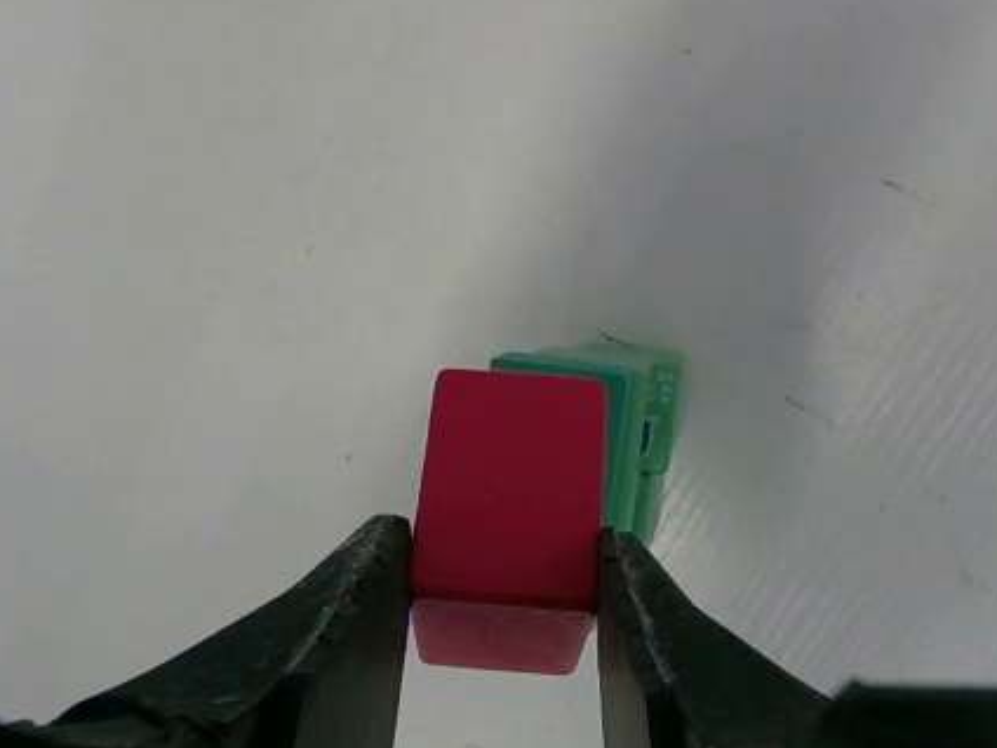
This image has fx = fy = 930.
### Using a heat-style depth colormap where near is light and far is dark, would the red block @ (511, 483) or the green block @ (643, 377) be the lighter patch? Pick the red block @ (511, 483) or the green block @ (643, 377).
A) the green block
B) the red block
B)

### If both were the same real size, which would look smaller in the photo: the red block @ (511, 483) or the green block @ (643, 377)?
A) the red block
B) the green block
B)

